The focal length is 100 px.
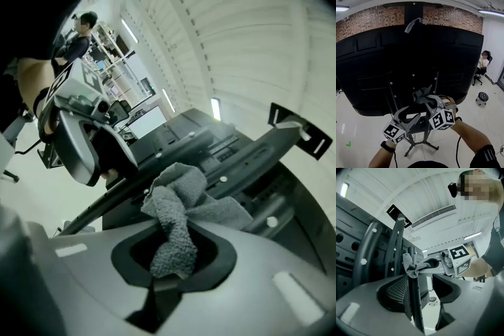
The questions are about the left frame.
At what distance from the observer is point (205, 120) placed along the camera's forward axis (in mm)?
477

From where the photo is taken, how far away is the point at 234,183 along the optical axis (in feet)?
0.517

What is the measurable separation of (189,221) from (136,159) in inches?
19.28

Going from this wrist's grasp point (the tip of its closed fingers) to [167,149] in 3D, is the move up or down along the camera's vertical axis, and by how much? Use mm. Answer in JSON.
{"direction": "up", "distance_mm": 97}

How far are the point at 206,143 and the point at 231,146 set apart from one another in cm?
16.2

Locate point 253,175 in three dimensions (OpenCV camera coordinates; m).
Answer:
(0.159, 0.013, 0.148)

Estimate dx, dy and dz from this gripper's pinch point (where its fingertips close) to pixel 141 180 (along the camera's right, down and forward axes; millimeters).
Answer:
(-67, -23, 127)

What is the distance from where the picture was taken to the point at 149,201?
0.108 m

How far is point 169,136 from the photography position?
1.154 ft

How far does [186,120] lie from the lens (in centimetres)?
54.0

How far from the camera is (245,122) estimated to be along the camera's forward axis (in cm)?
148.5

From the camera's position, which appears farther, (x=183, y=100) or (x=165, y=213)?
(x=183, y=100)

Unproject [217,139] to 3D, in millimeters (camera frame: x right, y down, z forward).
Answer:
(193, -114, 357)

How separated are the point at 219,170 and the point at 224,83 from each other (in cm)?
217.9

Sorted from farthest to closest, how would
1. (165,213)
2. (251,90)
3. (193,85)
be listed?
(193,85) > (251,90) > (165,213)

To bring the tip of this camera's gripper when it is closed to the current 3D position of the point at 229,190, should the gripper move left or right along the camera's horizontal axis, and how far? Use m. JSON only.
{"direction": "right", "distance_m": 0.107}

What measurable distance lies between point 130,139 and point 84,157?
4135 millimetres

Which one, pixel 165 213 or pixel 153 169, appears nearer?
pixel 165 213

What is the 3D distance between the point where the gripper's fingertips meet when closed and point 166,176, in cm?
4.4

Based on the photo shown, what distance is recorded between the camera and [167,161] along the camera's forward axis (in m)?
0.223

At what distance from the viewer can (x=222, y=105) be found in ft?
6.007

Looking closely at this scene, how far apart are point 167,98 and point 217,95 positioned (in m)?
2.752

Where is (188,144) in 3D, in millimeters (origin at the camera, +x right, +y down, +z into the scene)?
(46, -53, 217)

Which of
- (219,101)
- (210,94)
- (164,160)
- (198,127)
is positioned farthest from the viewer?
(210,94)

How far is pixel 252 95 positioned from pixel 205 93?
1066 millimetres

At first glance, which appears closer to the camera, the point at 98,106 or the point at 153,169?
the point at 98,106

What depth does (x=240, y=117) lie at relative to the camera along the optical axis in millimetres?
1551
